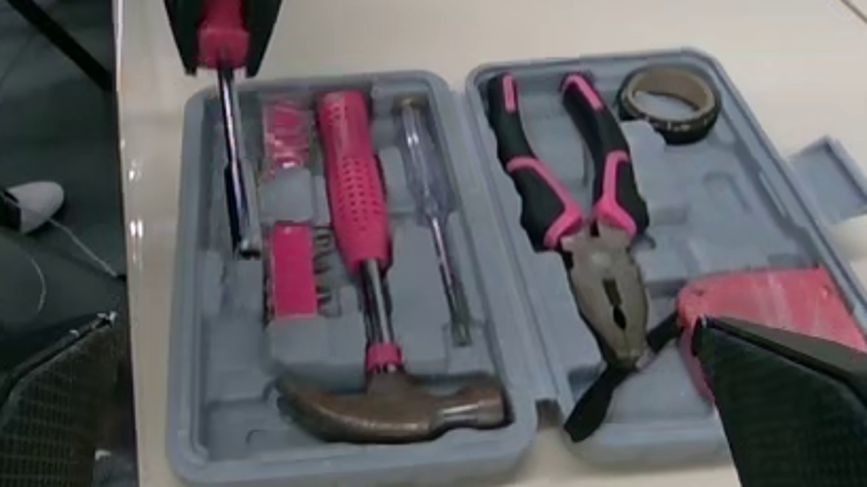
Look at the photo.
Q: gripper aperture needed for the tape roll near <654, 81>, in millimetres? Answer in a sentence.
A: The width across the tape roll near <654, 81> works out to 43 millimetres.
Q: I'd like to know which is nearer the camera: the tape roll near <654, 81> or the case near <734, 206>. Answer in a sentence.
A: For the tape roll near <654, 81> versus the case near <734, 206>, closer to the camera is the case.
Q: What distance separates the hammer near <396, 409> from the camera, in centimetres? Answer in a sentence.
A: The camera sees the hammer near <396, 409> at a depth of 26.9 centimetres.
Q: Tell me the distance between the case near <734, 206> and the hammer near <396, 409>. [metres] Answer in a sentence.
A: The distance separating the case near <734, 206> and the hammer near <396, 409> is roughly 0.165 metres.
